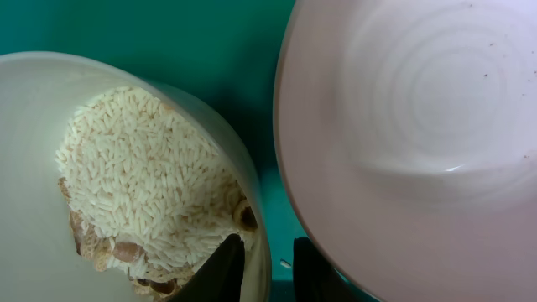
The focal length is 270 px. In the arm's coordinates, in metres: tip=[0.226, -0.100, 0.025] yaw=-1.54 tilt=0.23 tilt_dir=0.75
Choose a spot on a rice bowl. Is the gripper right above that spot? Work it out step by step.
Rice bowl: at (34, 184)
Where the gripper would land: (277, 206)
Offset right in the image ~ -0.101 m
Offset up in the image ~ 0.012 m
Image right, in the arm's axes = (cos(yaw), sin(yaw)) = (cos(-1.54), sin(-1.54)) = (0.031, -1.000)
Image up, in the arm's axes = (-sin(yaw), cos(yaw)) = (1.000, 0.031)
Move = offset right * image right + offset up * image up = -0.101 * (0.031, -1.000) + 0.012 * (1.000, 0.031) = (0.009, 0.101) m
New position = tip + move = (0.226, -0.100) + (0.009, 0.101) = (0.235, 0.001) m
Length of the move = sqrt(0.009**2 + 0.101**2) = 0.101 m
Lined up (within 0.02 m)? 0.101 >= 0.02, so no
